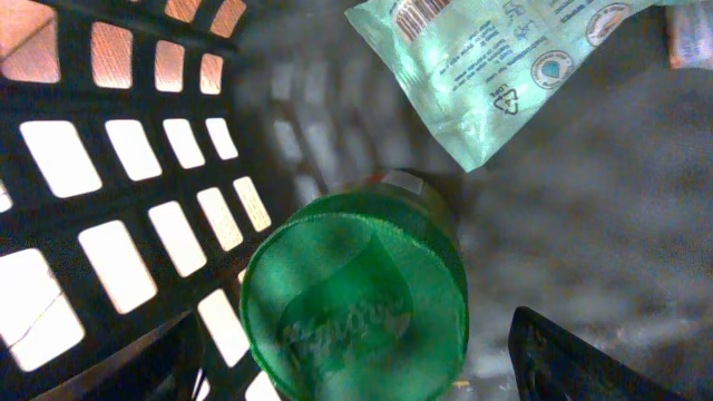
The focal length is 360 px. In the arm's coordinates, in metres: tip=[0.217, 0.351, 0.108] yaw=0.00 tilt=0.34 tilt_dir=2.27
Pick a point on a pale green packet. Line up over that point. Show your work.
Pale green packet: at (481, 56)
Going straight down, the gripper lands at: (361, 314)
Error right in the image ~ 0.032 m
Error up in the image ~ 0.078 m
Image right, in the arm's axes = (cos(yaw), sin(yaw)) = (cos(0.00), sin(0.00)) = (1.000, 0.000)
Image up, in the arm's axes = (-sin(yaw), cos(yaw)) = (0.000, 1.000)
Move = error right * image right + error up * image up = 0.032 * (1.000, 0.000) + 0.078 * (0.000, 1.000) = (0.032, 0.078) m
Goal = tip + move = (0.217, 0.351) + (0.032, 0.078) = (0.249, 0.429) m
Length of the move = sqrt(0.032**2 + 0.078**2) = 0.084 m
Lined up before moving (within 0.02 m)? 0.084 >= 0.02, so no
